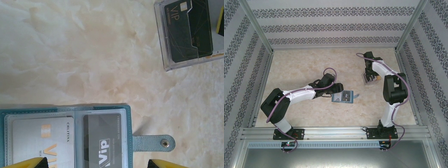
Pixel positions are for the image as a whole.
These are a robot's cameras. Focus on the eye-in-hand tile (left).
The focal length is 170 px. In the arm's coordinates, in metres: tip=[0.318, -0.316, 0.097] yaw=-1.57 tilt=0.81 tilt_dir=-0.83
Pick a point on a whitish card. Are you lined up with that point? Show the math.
Whitish card: at (43, 142)
Where the gripper would land if lowered straight down: (49, 147)
Gap right in the image ≈ -0.005 m
Gap up in the image ≈ 0.005 m
Image right, in the arm's axes = (cos(yaw), sin(yaw)) = (cos(-1.57), sin(-1.57)) = (0.001, -1.000)
Image up, in the arm's axes = (-sin(yaw), cos(yaw)) = (1.000, 0.001)
Move = gap right * image right + gap up * image up = -0.005 * (0.001, -1.000) + 0.005 * (1.000, 0.001) = (0.005, 0.005) m
New position = tip + move = (0.318, -0.316) + (0.005, 0.005) = (0.323, -0.311) m
Length of the move = sqrt(0.005^2 + 0.005^2) = 0.007 m
Lined up (within 0.02 m)? 0.007 < 0.02, so yes
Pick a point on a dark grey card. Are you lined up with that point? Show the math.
Dark grey card: at (101, 155)
Where the gripper would land if lowered straight down: (49, 147)
Gap right in the image ≈ 0.059 m
Gap up in the image ≈ -0.015 m
Image right, in the arm's axes = (cos(yaw), sin(yaw)) = (cos(-1.57), sin(-1.57)) = (0.001, -1.000)
Image up, in the arm's axes = (-sin(yaw), cos(yaw)) = (1.000, 0.001)
Move = gap right * image right + gap up * image up = 0.059 * (0.001, -1.000) + (-0.015) * (1.000, 0.001) = (-0.015, -0.059) m
New position = tip + move = (0.318, -0.316) + (-0.015, -0.059) = (0.303, -0.375) m
Length of the move = sqrt((-0.015)^2 + (-0.059)^2) = 0.061 m
Lined up (within 0.02 m)? 0.061 >= 0.02, so no
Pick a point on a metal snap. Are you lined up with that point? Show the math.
Metal snap: at (165, 143)
Where the gripper would land if lowered straight down: (49, 147)
Gap right in the image ≈ 0.145 m
Gap up in the image ≈ -0.007 m (as if seen from straight overhead; perspective puts the point's pixel above the landing spot)
Image right, in the arm's axes = (cos(yaw), sin(yaw)) = (cos(-1.57), sin(-1.57)) = (0.001, -1.000)
Image up, in the arm's axes = (-sin(yaw), cos(yaw)) = (1.000, 0.001)
Move = gap right * image right + gap up * image up = 0.145 * (0.001, -1.000) + (-0.007) * (1.000, 0.001) = (-0.007, -0.145) m
New position = tip + move = (0.318, -0.316) + (-0.007, -0.145) = (0.311, -0.461) m
Length of the move = sqrt((-0.007)^2 + (-0.145)^2) = 0.145 m
Lined up (within 0.02 m)? 0.145 >= 0.02, so no
